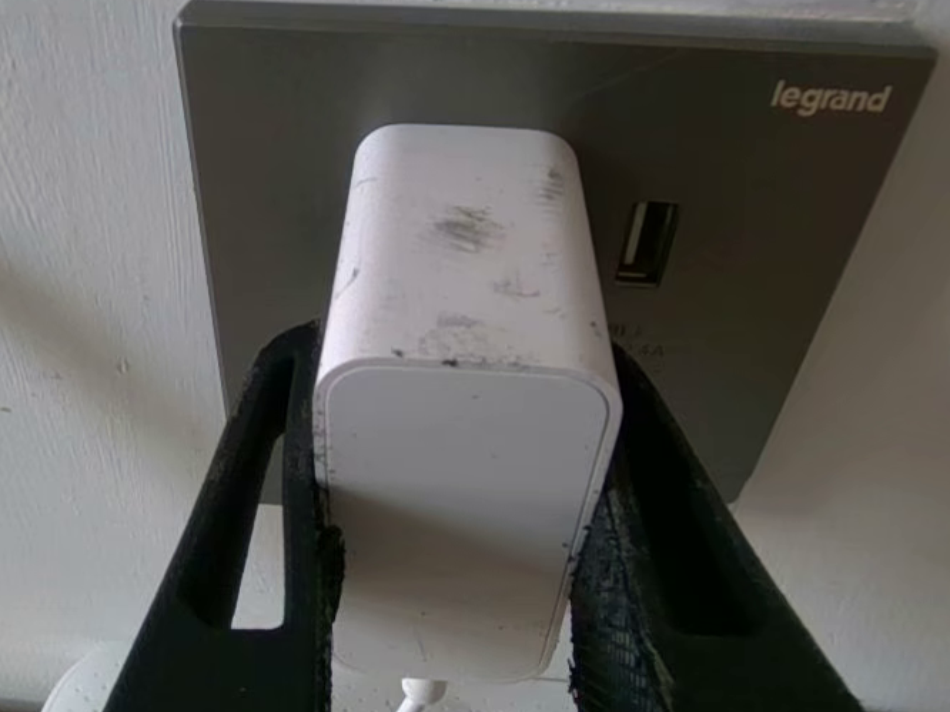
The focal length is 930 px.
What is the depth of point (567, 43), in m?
0.118
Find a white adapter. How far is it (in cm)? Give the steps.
Pixel: (467, 401)
Edge pixels: (314, 396), (620, 409)
Apparent span = √((620 - 314)² + (409 - 396)²) = 306 px
Physical span ≈ 3.1 cm
Depth = focal length · physical span / apparent span = 930 · 3.1 / 306 = 9.4 cm
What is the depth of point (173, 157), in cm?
14.8
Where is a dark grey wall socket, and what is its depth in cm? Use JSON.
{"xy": [728, 119], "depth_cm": 12.2}
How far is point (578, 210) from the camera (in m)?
0.115
